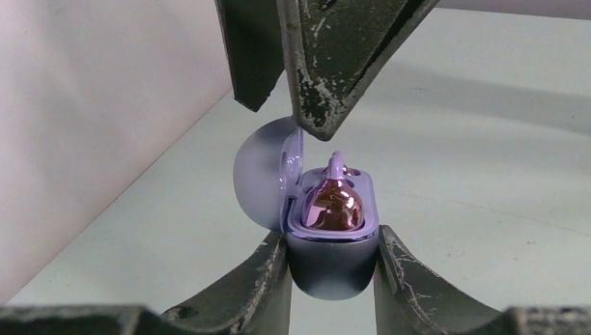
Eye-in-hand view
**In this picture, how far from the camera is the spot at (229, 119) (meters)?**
0.68 m

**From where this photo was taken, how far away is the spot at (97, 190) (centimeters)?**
59 cm

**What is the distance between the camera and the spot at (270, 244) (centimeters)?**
12 cm

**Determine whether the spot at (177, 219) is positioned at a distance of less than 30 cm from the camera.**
Nope

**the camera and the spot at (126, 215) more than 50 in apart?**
Nope

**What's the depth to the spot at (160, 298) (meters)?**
0.47 m

